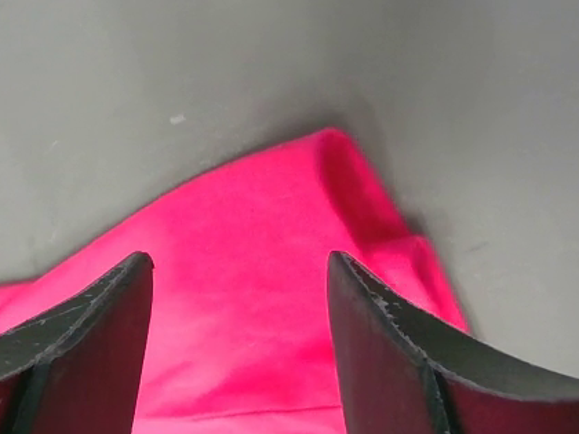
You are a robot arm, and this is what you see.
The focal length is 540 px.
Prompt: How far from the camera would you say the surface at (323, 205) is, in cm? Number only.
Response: 18.4

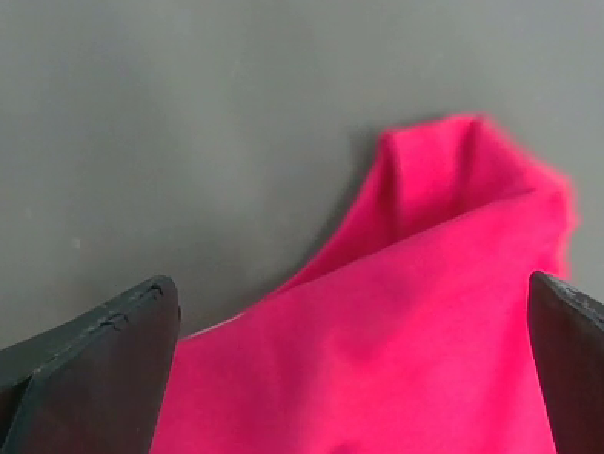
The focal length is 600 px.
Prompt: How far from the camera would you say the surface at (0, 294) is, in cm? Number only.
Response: 17.7

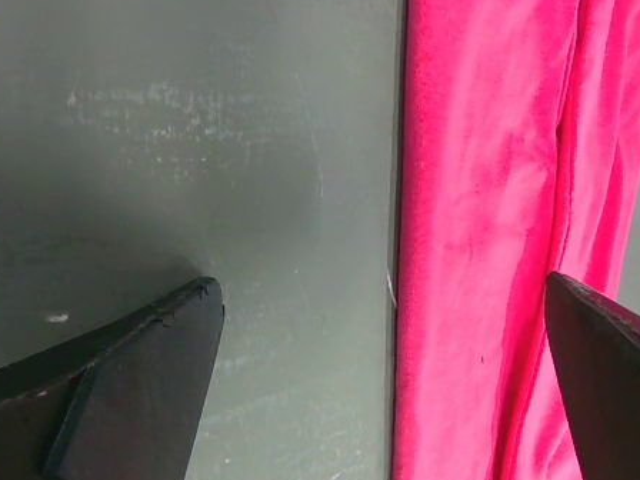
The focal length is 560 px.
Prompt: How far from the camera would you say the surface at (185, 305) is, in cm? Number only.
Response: 12.7

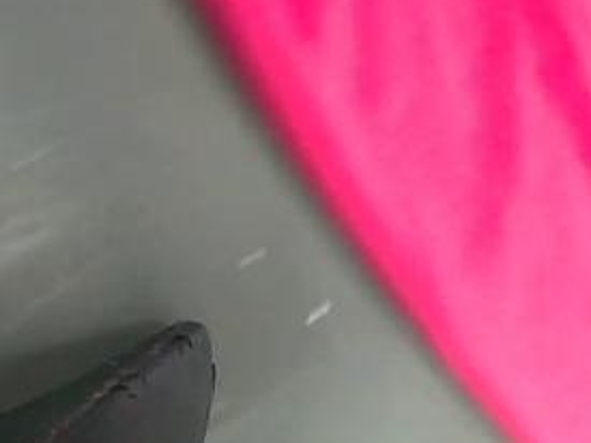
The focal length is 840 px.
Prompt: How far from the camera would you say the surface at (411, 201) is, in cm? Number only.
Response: 18.7

